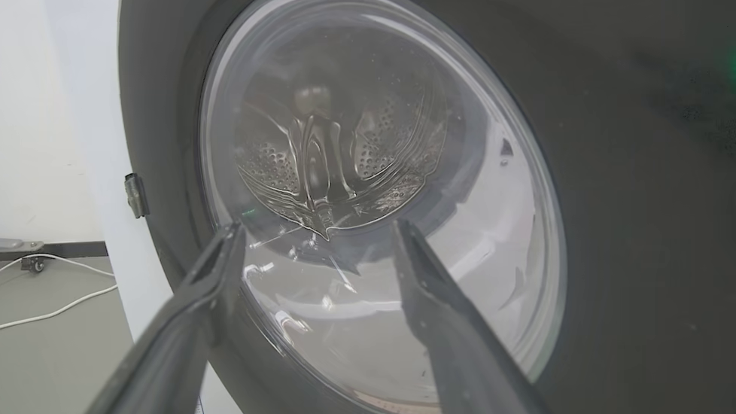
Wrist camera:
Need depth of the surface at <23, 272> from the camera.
Somewhere near 91.8 centimetres.
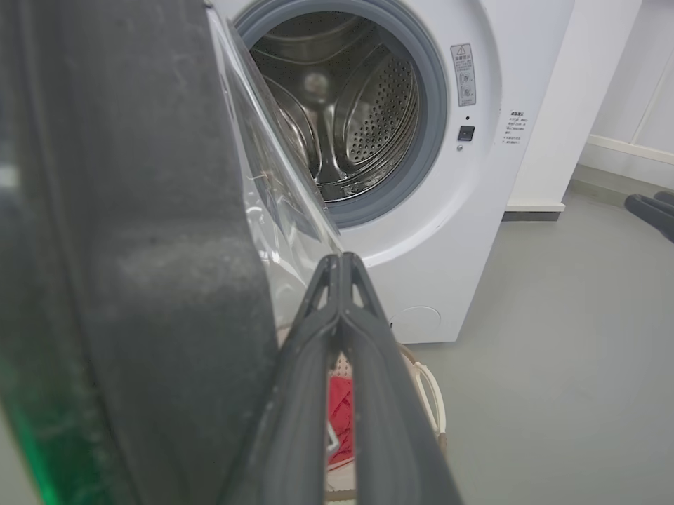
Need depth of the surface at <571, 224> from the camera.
Somewhere near 130.2 centimetres.
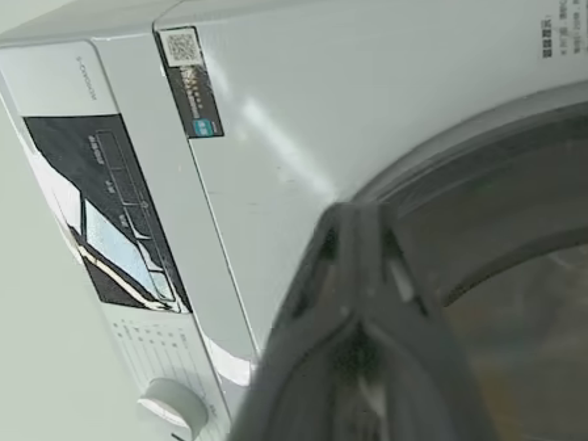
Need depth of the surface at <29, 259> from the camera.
Somewhere near 126.9 centimetres.
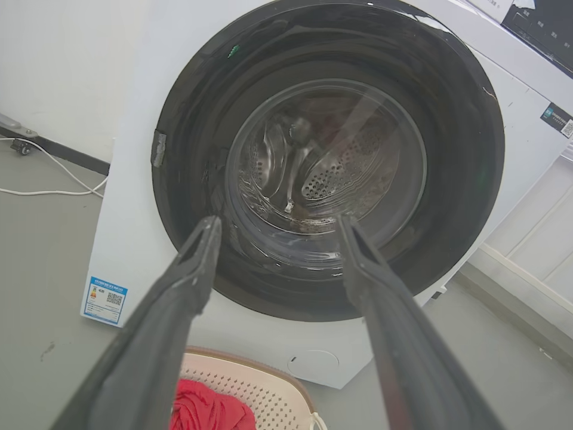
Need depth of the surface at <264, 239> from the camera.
Somewhere near 51.8 centimetres.
